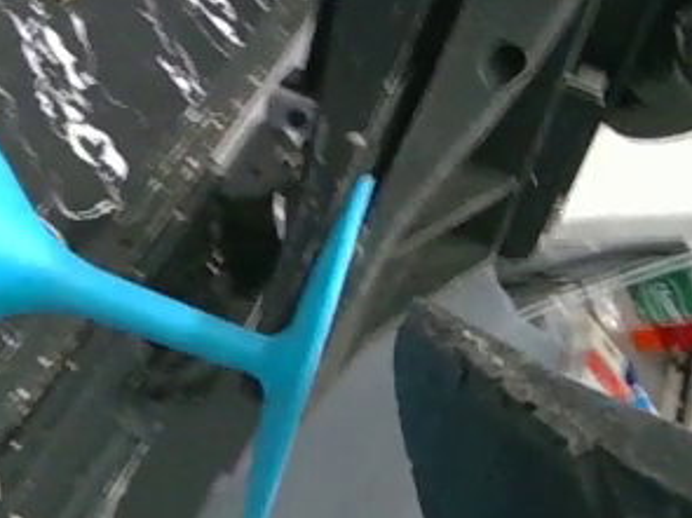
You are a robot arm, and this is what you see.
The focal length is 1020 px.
1. Which of the two, pixel column 64, row 516 or pixel column 428, row 55, is further from the camera?
pixel column 64, row 516
2. How far is pixel column 10, row 348 from where the picture was taken? In centimeters, please. No need to be exact. Just the number.
49
3. How far from the camera would you say pixel column 369, row 106 is? In centimeters, please. No need to be exact. Just the number.
21
4. how far pixel column 369, row 106 from pixel column 486, row 169
In centimeters, please. No need to be exact. Just the number.
4
